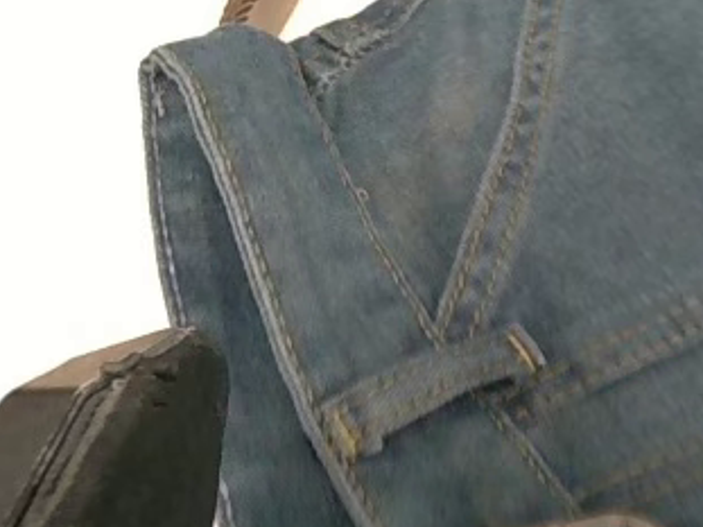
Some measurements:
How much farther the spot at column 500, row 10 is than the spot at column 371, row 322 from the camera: 5.1 cm.
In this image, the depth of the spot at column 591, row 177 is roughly 20.4 cm.
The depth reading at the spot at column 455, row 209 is 20.8 cm.
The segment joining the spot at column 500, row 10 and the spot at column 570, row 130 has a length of 4.8 cm.
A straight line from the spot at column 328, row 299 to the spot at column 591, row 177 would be 6.9 cm long.
